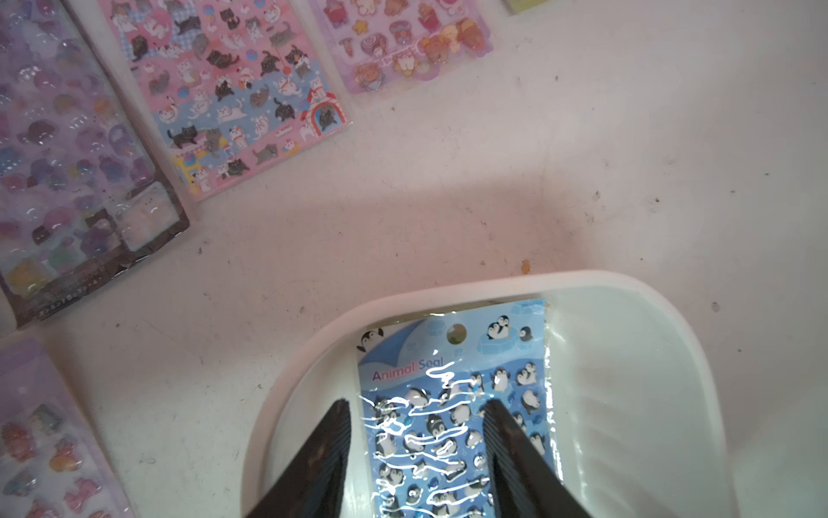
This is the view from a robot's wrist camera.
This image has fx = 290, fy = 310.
fingertips to the blue penguin sheet near x=444, y=362 along approach axis ... 4 centimetres
